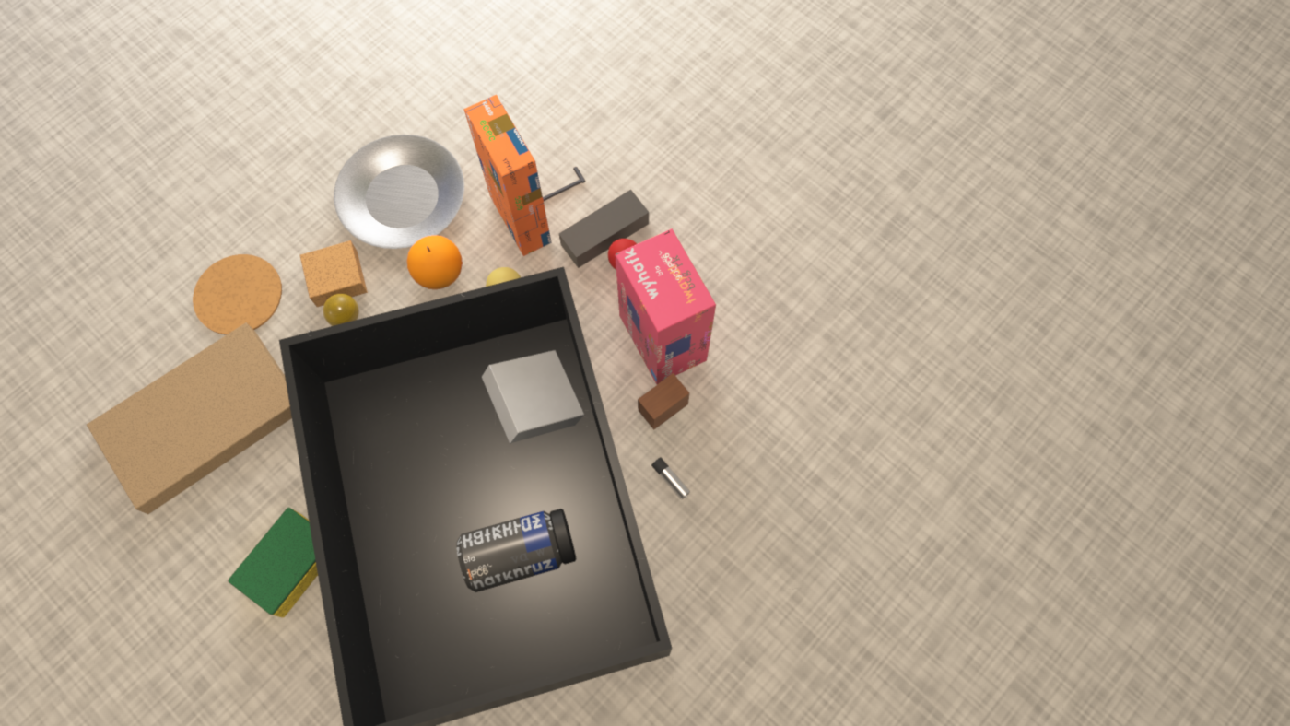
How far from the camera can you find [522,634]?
0.998 metres

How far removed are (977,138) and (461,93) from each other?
0.652 meters

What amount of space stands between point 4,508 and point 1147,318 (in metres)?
1.297

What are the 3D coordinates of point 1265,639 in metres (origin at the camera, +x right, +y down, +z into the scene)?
(0.641, 0.286, 0.998)

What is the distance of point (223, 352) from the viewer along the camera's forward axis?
107.9 cm

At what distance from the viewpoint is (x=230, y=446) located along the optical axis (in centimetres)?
104.2

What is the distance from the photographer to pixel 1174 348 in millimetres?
1108

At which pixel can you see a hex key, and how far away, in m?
(568, 186), 1.177 m

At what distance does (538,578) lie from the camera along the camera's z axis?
101.8cm

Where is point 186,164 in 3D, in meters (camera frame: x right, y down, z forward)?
(-0.567, -0.246, 1.195)

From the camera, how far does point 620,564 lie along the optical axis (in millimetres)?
1023

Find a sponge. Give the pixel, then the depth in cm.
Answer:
(278, 566), 98.9 cm

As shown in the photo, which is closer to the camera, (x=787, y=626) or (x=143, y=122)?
(x=787, y=626)

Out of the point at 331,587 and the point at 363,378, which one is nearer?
the point at 331,587

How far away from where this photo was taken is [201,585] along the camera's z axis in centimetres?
101.9

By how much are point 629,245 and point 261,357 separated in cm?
43.1

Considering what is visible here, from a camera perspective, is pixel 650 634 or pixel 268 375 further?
pixel 268 375

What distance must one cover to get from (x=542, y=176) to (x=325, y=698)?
63.8 cm

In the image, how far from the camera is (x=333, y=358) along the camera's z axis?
41.02 inches
